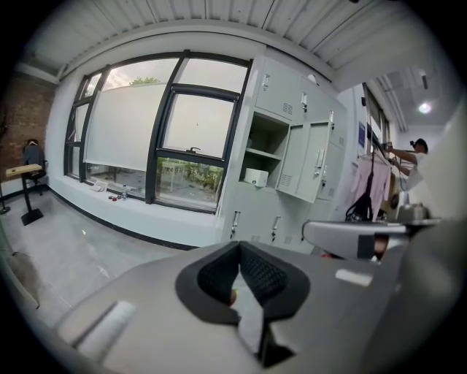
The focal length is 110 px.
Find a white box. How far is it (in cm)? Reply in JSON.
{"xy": [256, 177], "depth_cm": 62.0}
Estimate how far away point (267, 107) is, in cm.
54.9
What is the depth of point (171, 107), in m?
1.078
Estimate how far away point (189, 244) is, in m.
1.116
